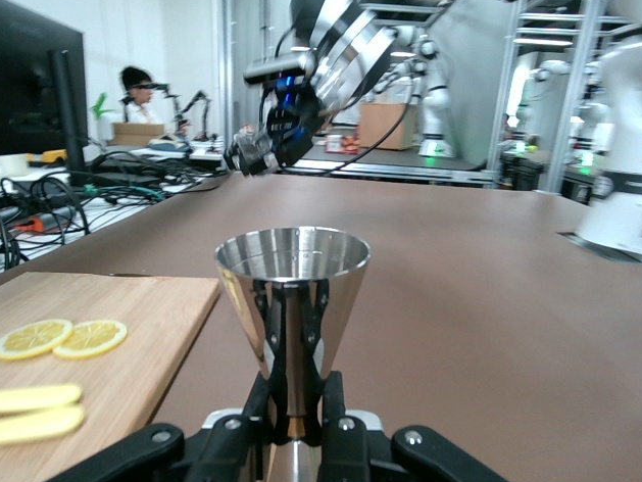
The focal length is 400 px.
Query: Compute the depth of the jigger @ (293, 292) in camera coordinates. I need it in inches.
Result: roughly 3.9 in
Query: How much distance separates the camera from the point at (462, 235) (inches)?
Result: roughly 32.3 in
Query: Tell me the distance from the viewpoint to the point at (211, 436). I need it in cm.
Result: roughly 11.2 cm
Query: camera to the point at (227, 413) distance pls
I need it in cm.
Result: roughly 14.4 cm
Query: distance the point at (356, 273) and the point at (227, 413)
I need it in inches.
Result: roughly 3.1 in
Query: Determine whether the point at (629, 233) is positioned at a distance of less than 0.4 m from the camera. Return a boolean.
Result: false
